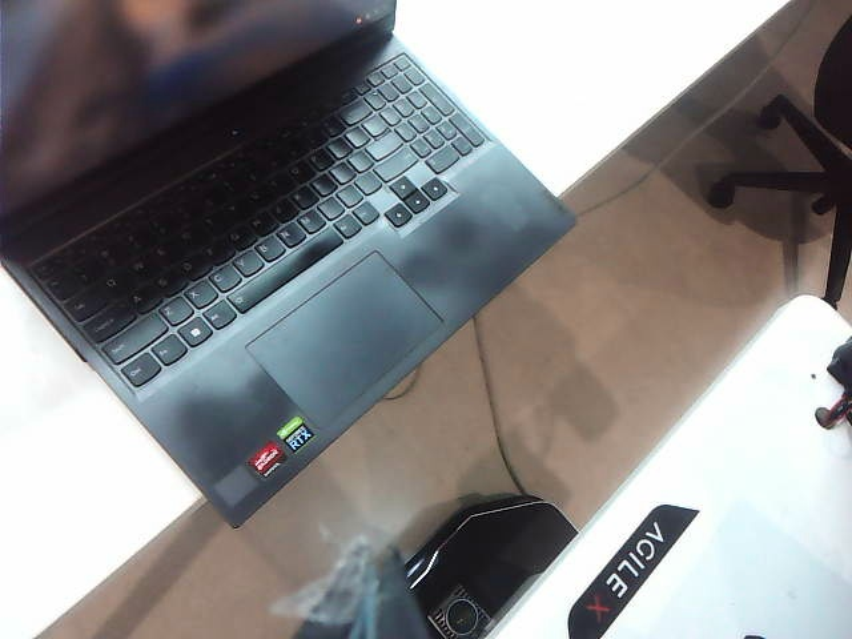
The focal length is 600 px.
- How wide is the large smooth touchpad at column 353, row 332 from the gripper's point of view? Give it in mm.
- 74 mm or so.
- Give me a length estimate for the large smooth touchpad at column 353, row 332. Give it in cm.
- 11.8 cm end to end.
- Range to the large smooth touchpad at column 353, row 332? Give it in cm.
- The large smooth touchpad at column 353, row 332 sits about 42.6 cm away.
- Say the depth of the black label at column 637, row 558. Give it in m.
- I'd say 0.435 m.
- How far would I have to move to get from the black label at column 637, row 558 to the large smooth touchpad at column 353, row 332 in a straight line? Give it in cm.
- Looks like 26.0 cm.
